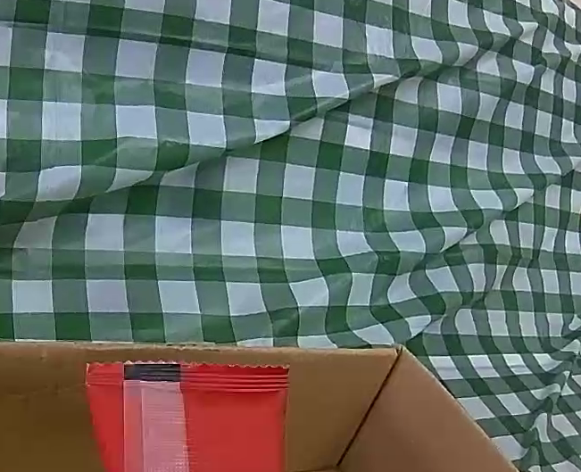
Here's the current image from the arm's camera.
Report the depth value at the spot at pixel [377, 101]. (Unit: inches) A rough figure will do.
It's 26 inches away.
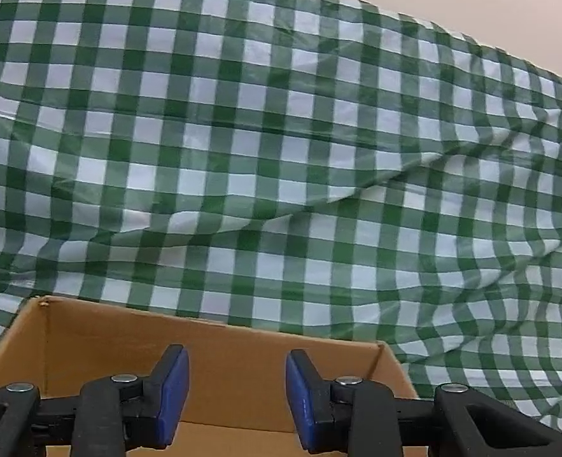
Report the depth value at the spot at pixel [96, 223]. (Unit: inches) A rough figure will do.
It's 21 inches away.
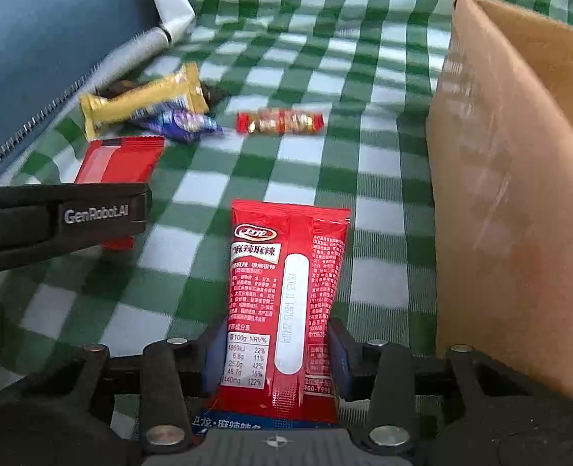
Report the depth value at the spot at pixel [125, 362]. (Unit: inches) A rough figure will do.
It's 3 inches away.
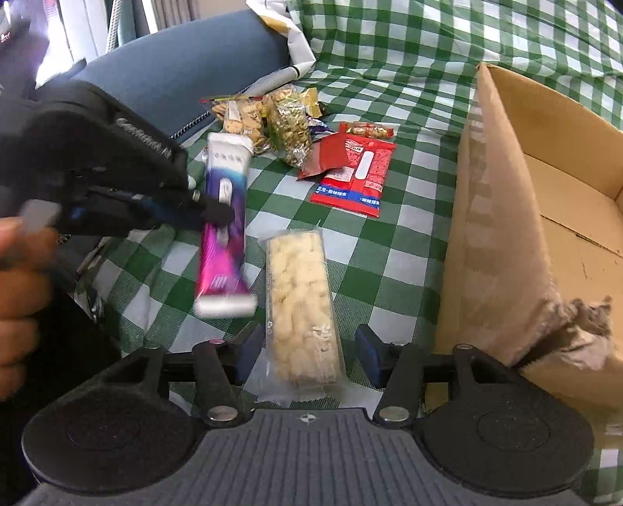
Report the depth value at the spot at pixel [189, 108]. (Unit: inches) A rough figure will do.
It's 13 inches away.
